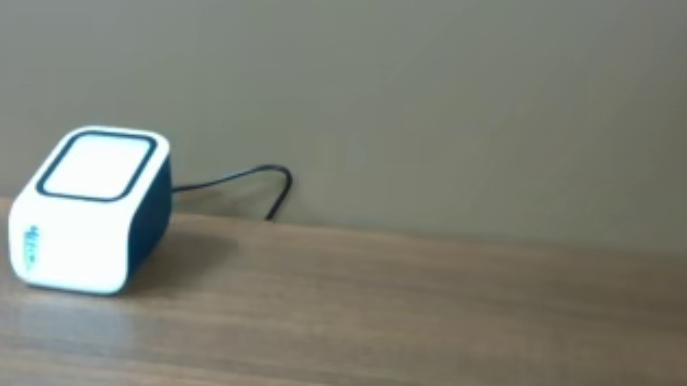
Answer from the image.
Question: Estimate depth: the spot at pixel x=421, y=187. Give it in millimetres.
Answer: 639 mm

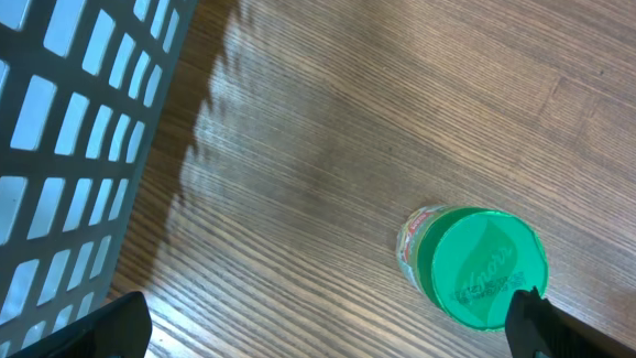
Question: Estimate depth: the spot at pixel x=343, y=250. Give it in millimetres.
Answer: 272 mm

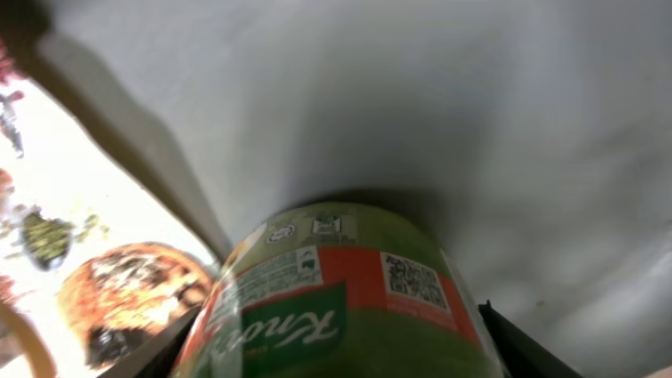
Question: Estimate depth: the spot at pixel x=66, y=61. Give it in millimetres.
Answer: 81 mm

